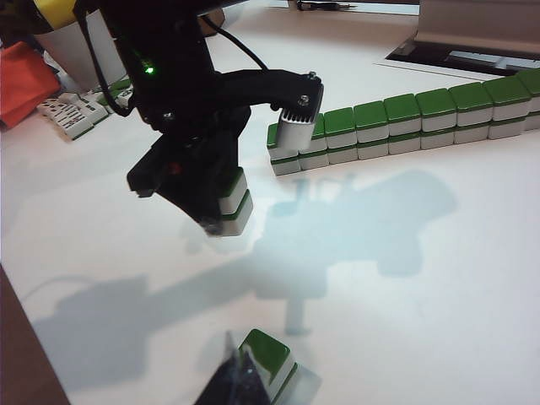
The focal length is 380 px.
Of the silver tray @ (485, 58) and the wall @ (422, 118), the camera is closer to the wall.
